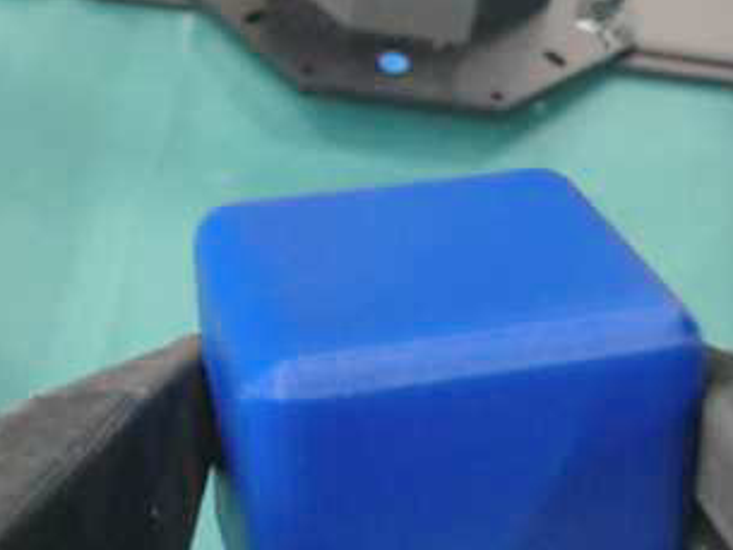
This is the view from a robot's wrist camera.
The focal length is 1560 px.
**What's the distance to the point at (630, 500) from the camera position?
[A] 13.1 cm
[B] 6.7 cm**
A

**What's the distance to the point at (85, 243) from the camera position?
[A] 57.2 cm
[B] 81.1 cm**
A

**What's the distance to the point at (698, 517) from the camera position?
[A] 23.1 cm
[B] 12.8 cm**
B

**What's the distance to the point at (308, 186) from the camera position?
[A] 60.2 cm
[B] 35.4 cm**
A

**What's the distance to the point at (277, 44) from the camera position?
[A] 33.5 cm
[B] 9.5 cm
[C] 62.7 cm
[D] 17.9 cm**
C

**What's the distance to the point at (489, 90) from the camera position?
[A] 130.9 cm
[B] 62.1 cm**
B

